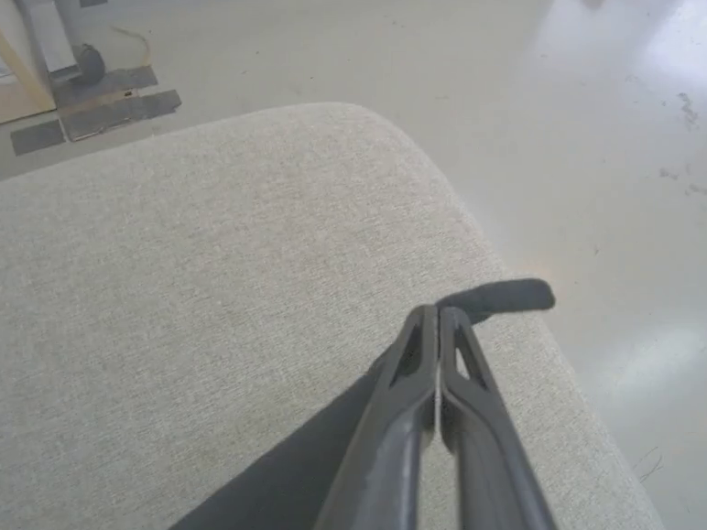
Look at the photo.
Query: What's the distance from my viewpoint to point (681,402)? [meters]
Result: 0.631 meters
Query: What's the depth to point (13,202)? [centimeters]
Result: 30.8 centimeters
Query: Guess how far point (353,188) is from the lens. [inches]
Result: 13.1 inches
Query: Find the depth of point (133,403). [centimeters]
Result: 24.7 centimeters
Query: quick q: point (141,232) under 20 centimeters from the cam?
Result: no
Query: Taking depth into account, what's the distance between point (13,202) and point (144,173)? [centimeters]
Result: 7.8 centimeters
